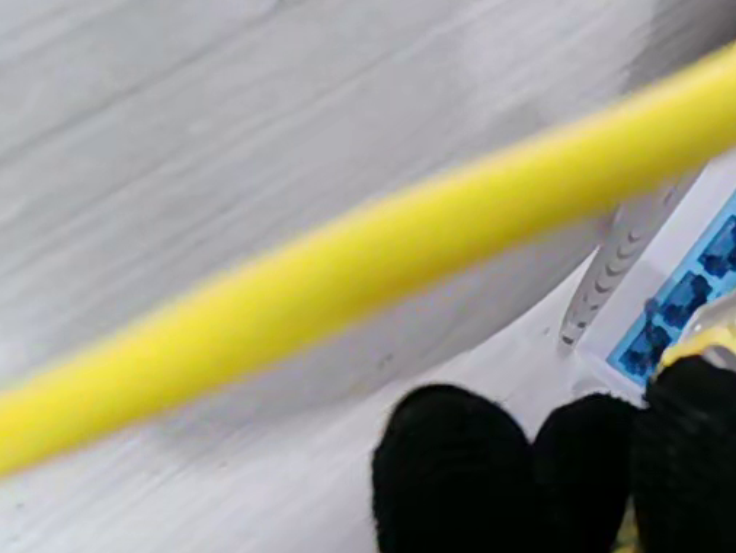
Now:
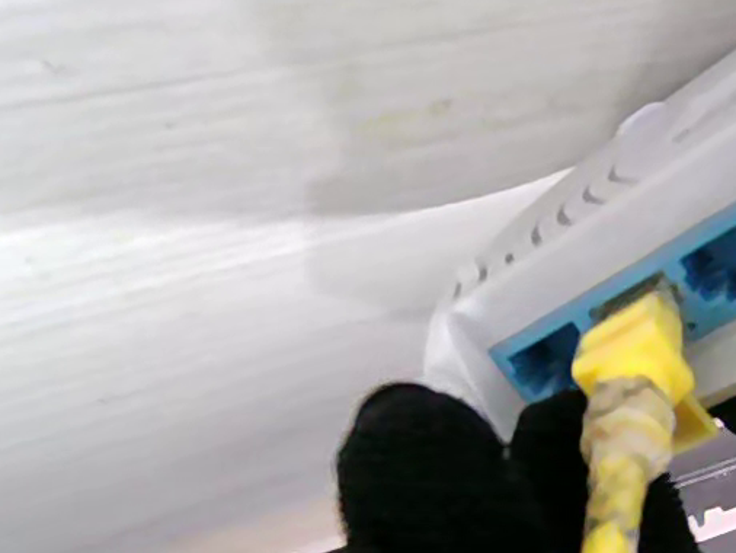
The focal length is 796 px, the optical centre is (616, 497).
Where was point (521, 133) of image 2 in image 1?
[439, 339]
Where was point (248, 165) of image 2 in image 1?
[270, 456]
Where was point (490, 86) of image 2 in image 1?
[409, 327]
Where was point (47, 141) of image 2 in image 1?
[150, 509]
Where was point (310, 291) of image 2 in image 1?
[331, 509]
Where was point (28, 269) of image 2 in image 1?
out of view
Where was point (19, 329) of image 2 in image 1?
out of view
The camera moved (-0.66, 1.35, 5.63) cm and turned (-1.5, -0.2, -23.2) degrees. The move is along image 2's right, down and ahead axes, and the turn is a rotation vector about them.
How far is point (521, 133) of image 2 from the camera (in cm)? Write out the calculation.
Match in image 1: (439, 339)
Lens distortion: small
Without the rotation = (439, 339) rotated by (1.5, 0.2, 23.2) degrees = (522, 261)
Shift in y = 261 - 133 = 128 px
Pixels from centre = 261 - 497 = -236 px
Depth = (focal length * move down - pixels from centre * move ahead) / shift = (796 * 1.35 - (-236) * 5.63) / 128 = (1074.6 - (-1328.68)) / 128 = 2403.28 / 128 = 18.8 cm
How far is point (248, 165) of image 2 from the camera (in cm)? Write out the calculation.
Match in image 1: (270, 456)
Lens distortion: small
Without the rotation = (270, 456) rotated by (1.5, 0.2, 23.2) degrees = (320, 303)
Shift in y = 303 - 165 = 138 px
Pixels from centre = 303 - 497 = -194 px
Depth = (focal length * move down - pixels from centre * move ahead) / shift = (796 * 1.35 - (-194) * 5.63) / 138 = (1074.6 - (-1092.22)) / 138 = 2166.82 / 138 = 15.7 cm
